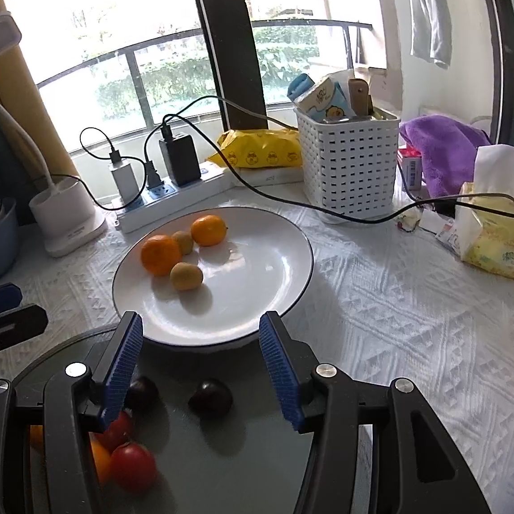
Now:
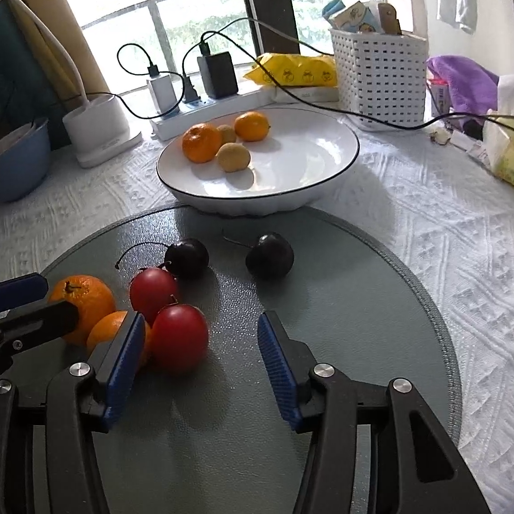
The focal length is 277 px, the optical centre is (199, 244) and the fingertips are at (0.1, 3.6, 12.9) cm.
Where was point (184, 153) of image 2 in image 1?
[142, 263]
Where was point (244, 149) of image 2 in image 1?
[196, 268]
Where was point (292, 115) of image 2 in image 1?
[250, 216]
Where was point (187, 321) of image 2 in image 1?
[137, 457]
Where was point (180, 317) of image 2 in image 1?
[131, 455]
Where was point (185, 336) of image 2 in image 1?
[135, 471]
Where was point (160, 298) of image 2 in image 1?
[117, 434]
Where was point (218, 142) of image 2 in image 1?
[174, 254]
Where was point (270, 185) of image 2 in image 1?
[222, 309]
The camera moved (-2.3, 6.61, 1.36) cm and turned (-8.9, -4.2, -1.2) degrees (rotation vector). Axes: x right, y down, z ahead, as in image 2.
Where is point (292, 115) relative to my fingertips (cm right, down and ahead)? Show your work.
In image 1: (250, 216)
Lens distortion: too large to triangulate
Depth ~ 26.3 cm
Right of the camera ~ 9.9 cm
Down from the camera ~ -13.9 cm
Offset = (right, down, depth) - fingertips = (9.9, -13.9, 26.3) - (0.1, 3.6, 12.9) = (9.8, -17.5, 13.4) cm
Between the fingers? no
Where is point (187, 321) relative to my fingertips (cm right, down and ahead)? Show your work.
In image 1: (137, 457)
Lens distortion: too large to triangulate
Depth ~ 12.5 cm
Right of the camera = (x - centre x) * depth / focal length = (187 - 199) * 12.5 / 277 = -0.5 cm
Down from the camera = (y - centre y) * depth / focal length = (321 - 244) * 12.5 / 277 = 3.5 cm
Offset = (right, down, depth) - fingertips = (-0.5, 3.5, 12.5) - (0.1, 3.6, 12.9) = (-0.6, -0.1, -0.4) cm
Between the fingers? yes
